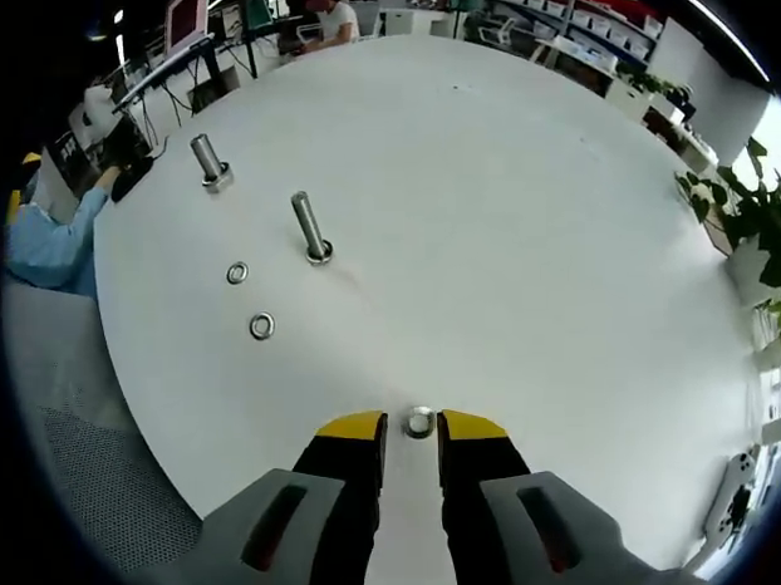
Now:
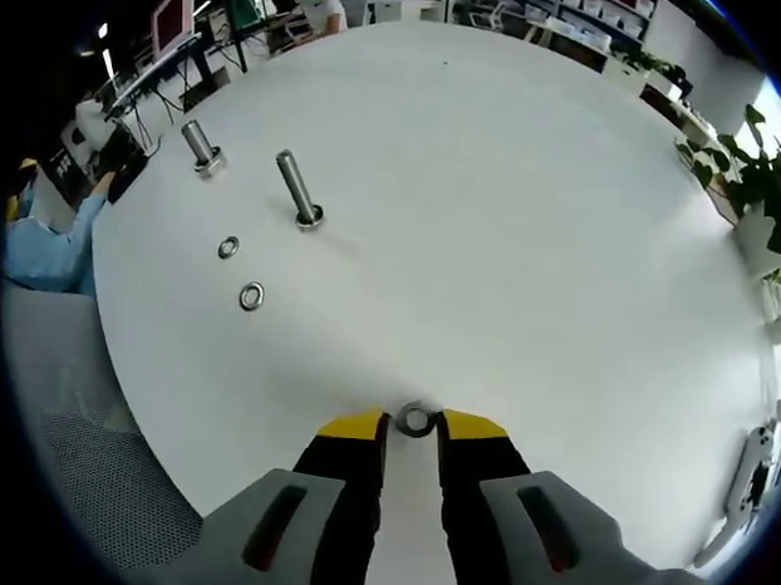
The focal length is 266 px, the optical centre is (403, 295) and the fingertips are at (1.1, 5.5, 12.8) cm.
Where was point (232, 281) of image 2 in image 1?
[242, 308]
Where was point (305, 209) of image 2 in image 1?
[316, 245]
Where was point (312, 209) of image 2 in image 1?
[322, 245]
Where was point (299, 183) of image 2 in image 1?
[311, 222]
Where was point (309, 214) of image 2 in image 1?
[319, 250]
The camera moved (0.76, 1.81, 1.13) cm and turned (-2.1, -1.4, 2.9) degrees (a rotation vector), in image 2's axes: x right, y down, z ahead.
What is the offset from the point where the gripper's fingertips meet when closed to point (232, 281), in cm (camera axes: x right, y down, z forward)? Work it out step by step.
In image 1: (242, 308)
Lens distortion: too large to triangulate
Depth by eye ≈ 15.4 cm
Right of the camera ≈ -11.6 cm
Down from the camera ≈ -0.9 cm
Offset = (right, down, depth) - fingertips = (-11.6, -0.9, 15.4) - (1.1, 5.5, 12.8) = (-12.7, -6.4, 2.6) cm
Between the fingers? no
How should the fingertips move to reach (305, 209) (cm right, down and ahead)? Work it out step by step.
In image 1: (316, 245)
Lens distortion: too large to triangulate
Depth by eye ≈ 15.3 cm
Right of the camera ≈ -6.1 cm
Down from the camera ≈ -5.4 cm
Offset = (right, down, depth) - fingertips = (-6.1, -5.4, 15.3) - (1.1, 5.5, 12.8) = (-7.2, -10.9, 2.5) cm
Between the fingers? no
